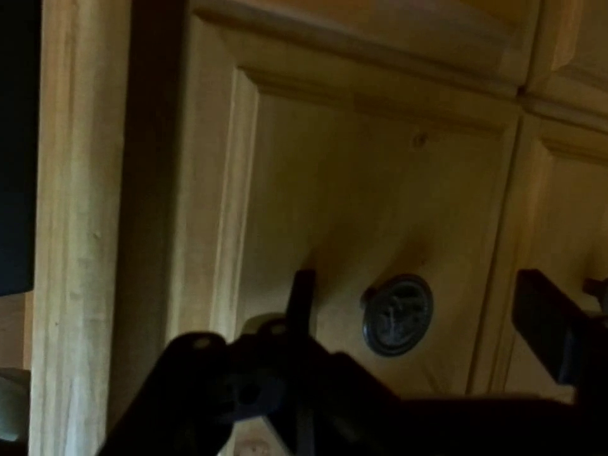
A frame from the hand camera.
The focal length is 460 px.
**What depth would a depth sensor at the camera report for the point at (301,49)?**
Close to 15.1 centimeters.

**Verify: the point at (19,287) has smaller depth from the camera than the point at (151,289).**
no

**For this image, determine the depth of the point at (581,80).**
It's about 22.6 centimeters away.

**What's the front-to-back distance from the point at (32,387) to the point at (521,246), relative to the camera?**
Estimated 8.2 centimeters.

**Range to the point at (258,156)?**
Close to 14.7 centimeters.

**In the actual world, the point at (258,156) is how far from the point at (151,289)?**
5.3 centimeters or so.

**If you measured straight from the point at (521,246) to the point at (581,80) with a ruler, what would you get?**
Somewhere around 8.9 centimeters.

